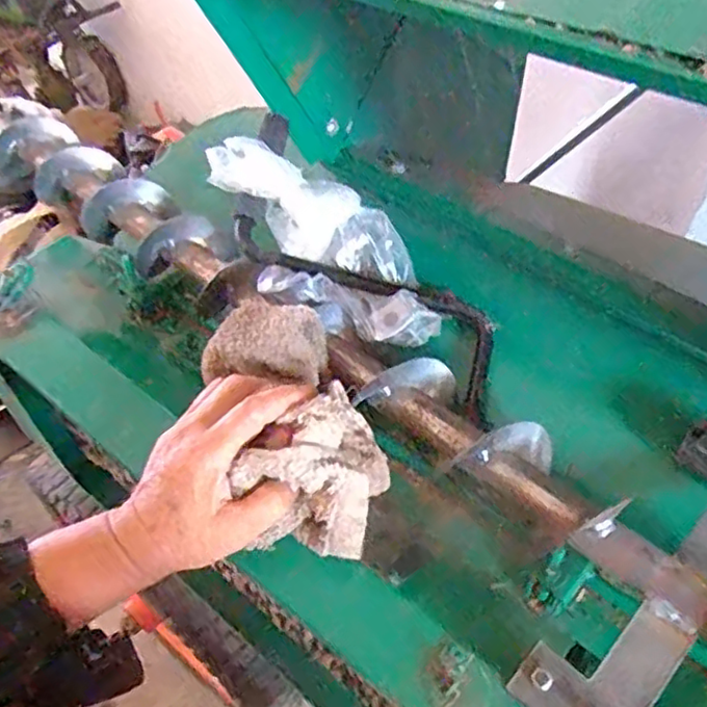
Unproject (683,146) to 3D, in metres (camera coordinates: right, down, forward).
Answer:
(0.573, -0.358, 1.174)

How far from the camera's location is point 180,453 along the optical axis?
0.414 meters

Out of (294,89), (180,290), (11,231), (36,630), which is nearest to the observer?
(36,630)

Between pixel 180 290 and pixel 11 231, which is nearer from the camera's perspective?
pixel 180 290

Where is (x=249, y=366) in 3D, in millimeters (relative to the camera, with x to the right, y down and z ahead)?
(-71, 10, 466)

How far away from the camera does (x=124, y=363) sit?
2.152ft

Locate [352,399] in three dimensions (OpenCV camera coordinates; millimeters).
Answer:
(0, 32, 460)

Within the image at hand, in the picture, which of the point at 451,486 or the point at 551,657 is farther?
the point at 451,486

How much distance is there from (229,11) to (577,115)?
2.908ft

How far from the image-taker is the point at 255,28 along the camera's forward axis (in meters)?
0.516

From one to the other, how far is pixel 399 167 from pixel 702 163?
0.804 meters

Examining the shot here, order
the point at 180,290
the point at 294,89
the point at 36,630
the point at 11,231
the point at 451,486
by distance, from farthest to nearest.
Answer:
1. the point at 11,231
2. the point at 180,290
3. the point at 294,89
4. the point at 451,486
5. the point at 36,630

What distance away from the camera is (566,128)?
1.237 meters

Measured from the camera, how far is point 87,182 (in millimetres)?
712

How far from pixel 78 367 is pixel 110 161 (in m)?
0.214

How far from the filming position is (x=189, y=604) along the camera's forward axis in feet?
2.915

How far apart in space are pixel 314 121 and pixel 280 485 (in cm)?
35.6

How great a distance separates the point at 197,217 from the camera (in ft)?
1.927

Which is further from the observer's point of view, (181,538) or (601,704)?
(181,538)

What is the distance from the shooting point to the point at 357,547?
409 mm

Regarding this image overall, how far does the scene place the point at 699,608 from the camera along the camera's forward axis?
1.174 ft

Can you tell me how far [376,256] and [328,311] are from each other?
0.196 feet

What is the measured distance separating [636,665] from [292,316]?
0.292 metres
